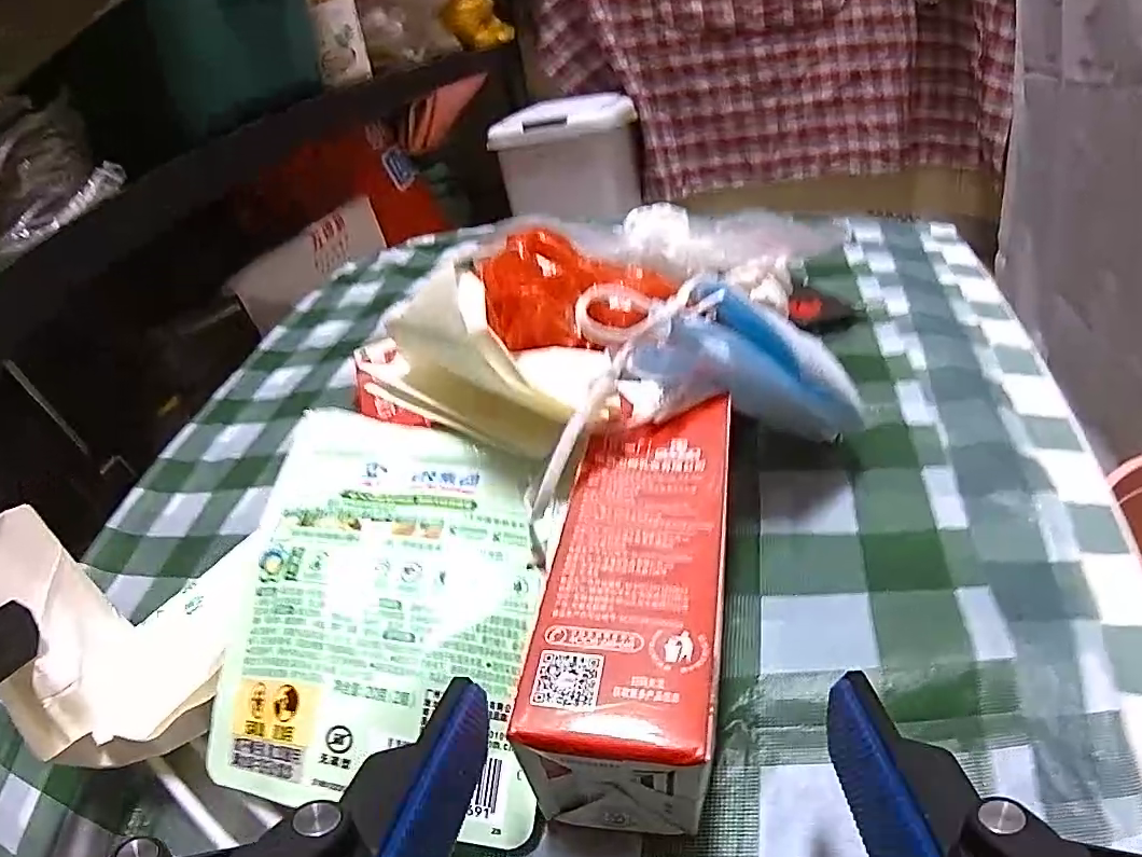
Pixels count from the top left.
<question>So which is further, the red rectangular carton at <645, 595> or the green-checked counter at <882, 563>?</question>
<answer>the green-checked counter</answer>
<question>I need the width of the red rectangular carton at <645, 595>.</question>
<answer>38 millimetres</answer>
